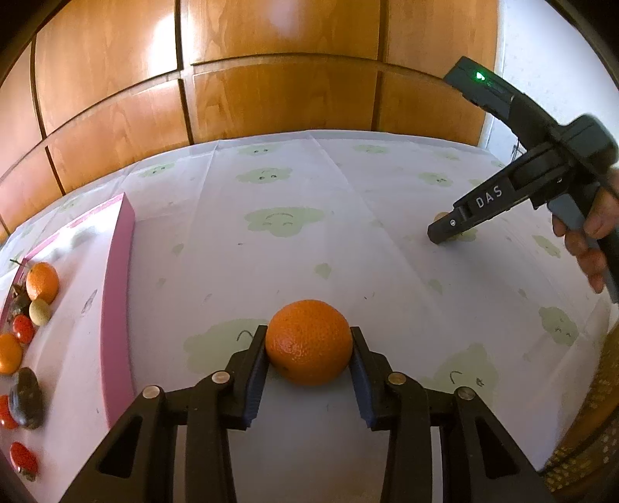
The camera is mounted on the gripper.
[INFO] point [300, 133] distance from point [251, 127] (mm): 99
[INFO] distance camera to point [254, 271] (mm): 159
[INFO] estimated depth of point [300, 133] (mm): 380
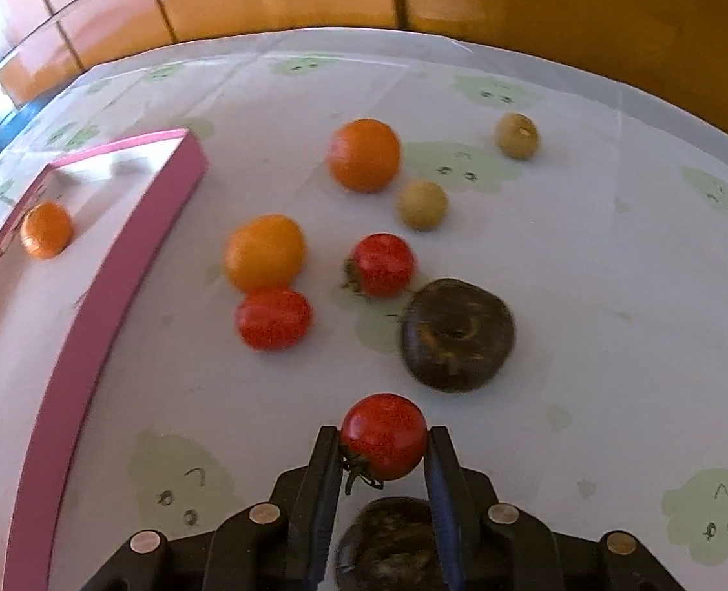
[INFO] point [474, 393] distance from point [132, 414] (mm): 151
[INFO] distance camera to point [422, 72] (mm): 272
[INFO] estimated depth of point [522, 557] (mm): 58
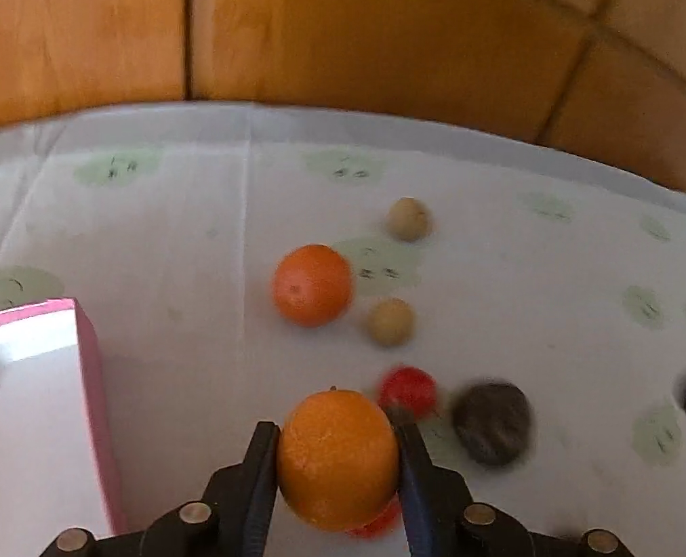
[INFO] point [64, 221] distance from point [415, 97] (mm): 328
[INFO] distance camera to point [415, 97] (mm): 383
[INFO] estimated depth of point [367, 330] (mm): 213
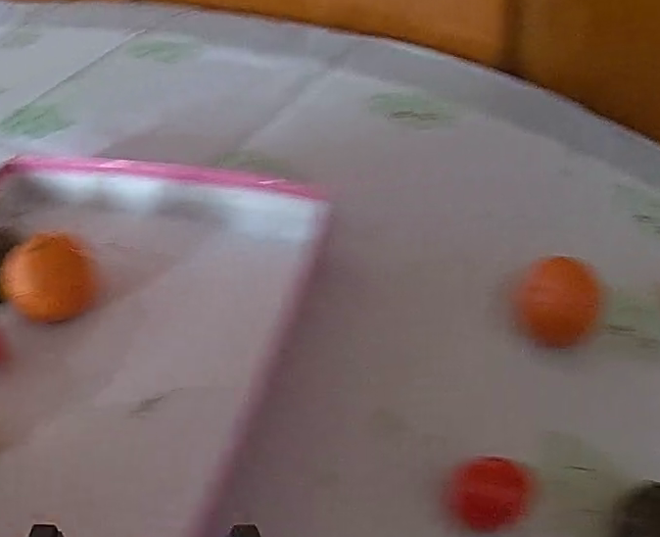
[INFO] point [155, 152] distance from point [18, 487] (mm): 219
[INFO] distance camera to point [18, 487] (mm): 192
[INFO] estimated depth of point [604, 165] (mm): 356
